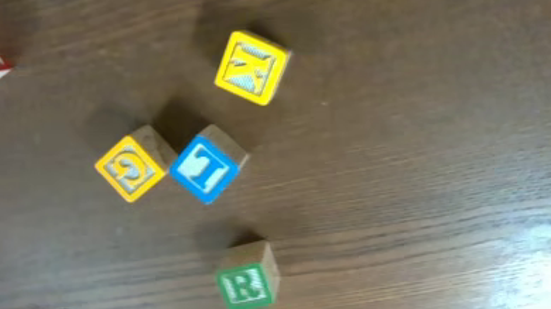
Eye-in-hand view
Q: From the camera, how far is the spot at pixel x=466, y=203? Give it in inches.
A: 11.0 in.
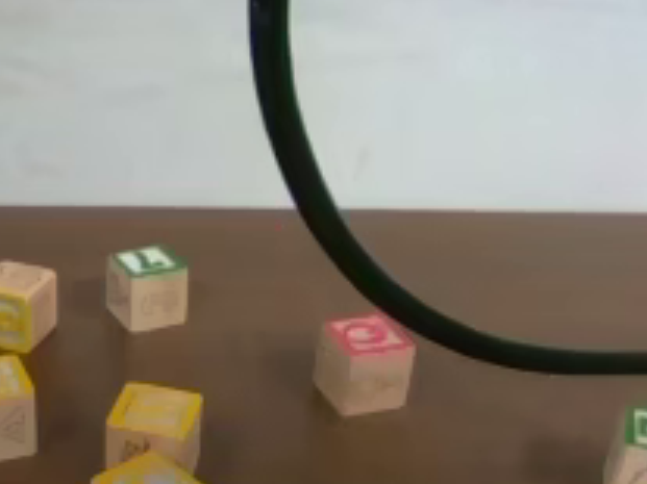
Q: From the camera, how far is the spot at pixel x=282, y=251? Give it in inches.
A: 23.1 in.
